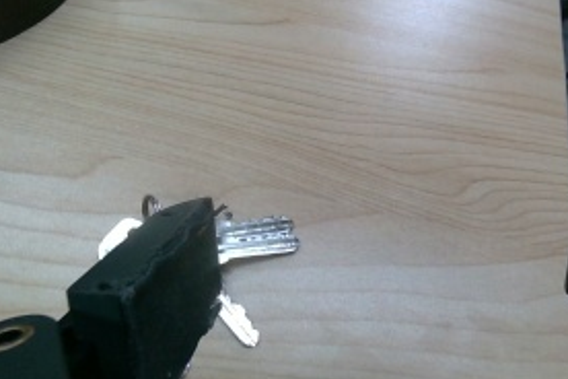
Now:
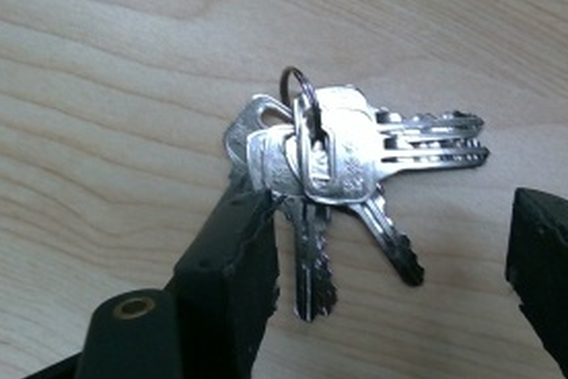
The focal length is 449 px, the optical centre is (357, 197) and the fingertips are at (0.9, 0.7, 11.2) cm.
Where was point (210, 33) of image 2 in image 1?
[94, 185]
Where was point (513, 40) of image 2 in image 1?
[308, 169]
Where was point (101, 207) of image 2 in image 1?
out of view
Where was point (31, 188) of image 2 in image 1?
out of view
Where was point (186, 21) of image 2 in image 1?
[75, 178]
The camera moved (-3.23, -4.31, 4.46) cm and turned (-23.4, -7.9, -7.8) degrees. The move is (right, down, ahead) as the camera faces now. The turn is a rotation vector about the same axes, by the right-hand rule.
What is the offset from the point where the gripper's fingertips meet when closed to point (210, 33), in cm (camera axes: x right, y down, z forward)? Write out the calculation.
Match in image 1: (94, 185)
Lens distortion: small
Corrected for the turn = (94, 185) rotated by (23.4, 7.9, 7.8) degrees = (164, -38)
Disparity in y = -38 − 33 = -71 px
Pixels from centre = -38 − 197 = -235 px
Depth = (focal length × move down − pixels from centre × move ahead) ÷ disparity = (449 × (-4.31) − (-235) × 4.46) ÷ (-71) = (-1935.19 − (-1048.1)) ÷ (-71) = -887.09 ÷ (-71) = 12.5 cm
Right of the camera = (x − centre x) × depth ÷ focal length = (210 − 357) × 12.5 ÷ 449 = -4.1 cm
Down from the camera = (y − centre y) × depth ÷ focal length = (33 − 197) × 12.5 ÷ 449 = -4.6 cm
Offset = (right, down, depth) − fingertips = (-4.1, -4.6, 12.5) − (0.9, 0.7, 11.2) = (-5.0, -5.3, 1.3) cm
Between the fingers? no
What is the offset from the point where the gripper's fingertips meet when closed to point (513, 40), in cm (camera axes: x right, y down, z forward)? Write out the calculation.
Match in image 1: (308, 169)
Lens distortion: small
Corrected for the turn = (308, 169) rotated by (23.4, 7.9, 7.8) degrees = (387, -33)
Disparity in x = 387 − 513 = -126 px
Pixels from centre = 387 − 357 = 30 px
Depth = (focal length × move right − pixels from centre × move ahead) ÷ disparity = (449 × (-3.23) − 30 × 4.46) ÷ (-126) = (-1450.27 − 133.8) ÷ (-126) = -1584.07 ÷ (-126) = 12.6 cm
Right of the camera = (x − centre x) × depth ÷ focal length = (513 − 357) × 12.6 ÷ 449 = 4.4 cm
Down from the camera = (y − centre y) × depth ÷ focal length = (40 − 197) × 12.6 ÷ 449 = -4.4 cm
Offset = (right, down, depth) − fingertips = (4.4, -4.4, 12.6) − (0.9, 0.7, 11.2) = (3.5, -5.1, 1.4) cm
Between the fingers? no
